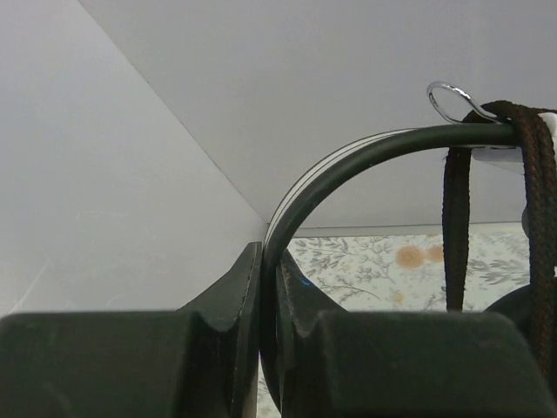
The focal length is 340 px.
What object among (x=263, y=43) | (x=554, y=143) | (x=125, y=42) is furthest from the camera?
(x=125, y=42)

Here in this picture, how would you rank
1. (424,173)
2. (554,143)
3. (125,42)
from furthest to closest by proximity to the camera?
(424,173) → (125,42) → (554,143)

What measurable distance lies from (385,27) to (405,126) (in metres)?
0.127

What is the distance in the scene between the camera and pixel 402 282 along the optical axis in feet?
1.622

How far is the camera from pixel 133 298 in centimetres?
41.9

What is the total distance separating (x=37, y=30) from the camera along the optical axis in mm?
346

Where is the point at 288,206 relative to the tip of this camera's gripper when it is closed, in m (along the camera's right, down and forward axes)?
(0.008, -0.020, -0.025)

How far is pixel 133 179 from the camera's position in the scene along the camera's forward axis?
43.1 cm

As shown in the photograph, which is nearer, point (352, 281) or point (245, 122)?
point (245, 122)

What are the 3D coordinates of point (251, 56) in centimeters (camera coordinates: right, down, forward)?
(-2.4, -18.1, 39.6)

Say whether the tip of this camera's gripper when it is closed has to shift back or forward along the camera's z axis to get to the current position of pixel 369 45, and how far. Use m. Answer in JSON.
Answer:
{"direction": "forward", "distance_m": 0.201}

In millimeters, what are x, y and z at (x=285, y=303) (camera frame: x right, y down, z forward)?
(3, 23, 86)

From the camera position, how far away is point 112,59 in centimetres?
41.8

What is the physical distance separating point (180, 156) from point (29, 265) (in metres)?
0.245

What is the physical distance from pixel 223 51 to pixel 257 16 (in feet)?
0.204

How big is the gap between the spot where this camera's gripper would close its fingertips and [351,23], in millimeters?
290

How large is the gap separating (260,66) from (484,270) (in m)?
0.392

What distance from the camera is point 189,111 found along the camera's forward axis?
489mm

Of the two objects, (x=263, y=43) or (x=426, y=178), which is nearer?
(x=263, y=43)

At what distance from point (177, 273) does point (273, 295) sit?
0.391 m

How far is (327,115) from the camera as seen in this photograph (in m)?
0.436

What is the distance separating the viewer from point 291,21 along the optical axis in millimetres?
351

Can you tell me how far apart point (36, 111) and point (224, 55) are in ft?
0.686

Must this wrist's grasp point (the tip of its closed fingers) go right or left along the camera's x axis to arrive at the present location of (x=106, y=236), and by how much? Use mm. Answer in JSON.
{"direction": "left", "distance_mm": 191}

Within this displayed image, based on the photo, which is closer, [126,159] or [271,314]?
[271,314]

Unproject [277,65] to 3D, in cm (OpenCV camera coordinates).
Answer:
(0.7, -17.1, 39.7)

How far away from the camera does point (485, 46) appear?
0.322 m
